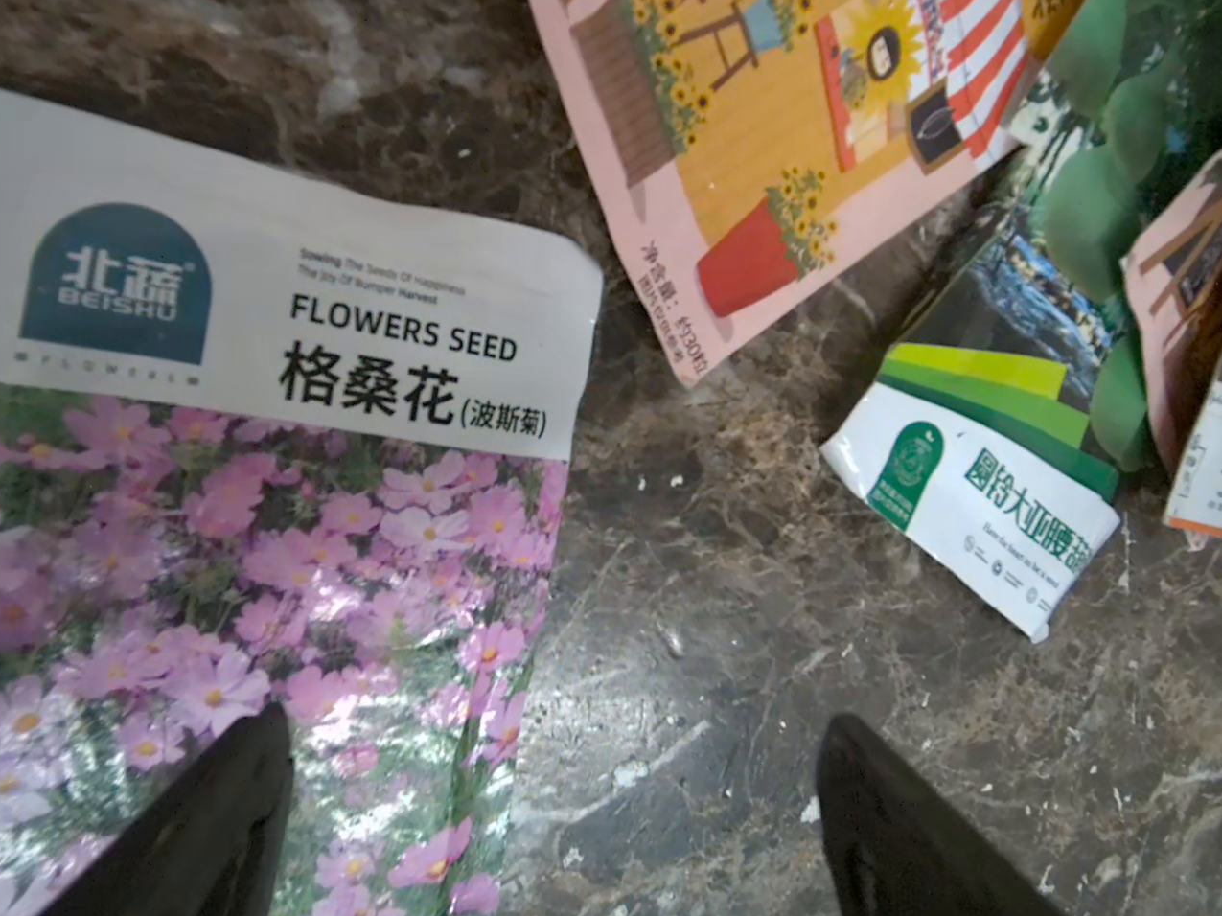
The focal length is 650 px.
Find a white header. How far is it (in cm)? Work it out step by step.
Position in the image: (160, 271)
Opposite edges: (246, 414), (284, 172)
Span in pixels = sqrt((284 - 246)**2 + (414 - 172)**2) = 245 px
Real span ~ 4.1 cm
Distance = focal length * real span / span in pixels = 650 * 4.1 / 245 = 10.9 cm
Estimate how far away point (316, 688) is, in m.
0.124
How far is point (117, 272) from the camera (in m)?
0.105
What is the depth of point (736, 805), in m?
0.169
